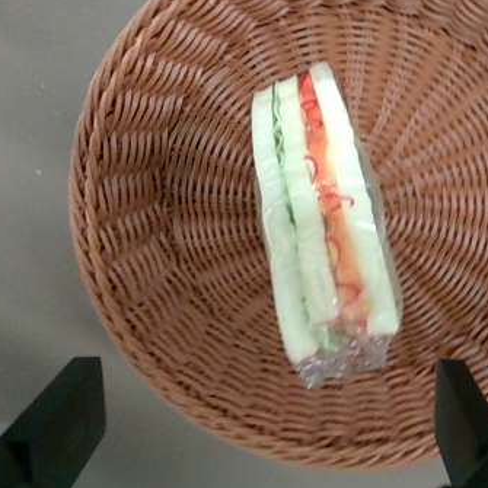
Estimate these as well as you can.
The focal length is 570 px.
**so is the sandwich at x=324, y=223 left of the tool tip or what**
No

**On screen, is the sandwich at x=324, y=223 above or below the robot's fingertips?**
Above

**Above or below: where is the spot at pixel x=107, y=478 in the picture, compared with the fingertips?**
Below

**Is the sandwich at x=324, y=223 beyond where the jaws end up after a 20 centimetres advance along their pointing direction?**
No

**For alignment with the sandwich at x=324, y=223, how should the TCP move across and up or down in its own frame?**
Right 1.6 centimetres and up 2.3 centimetres

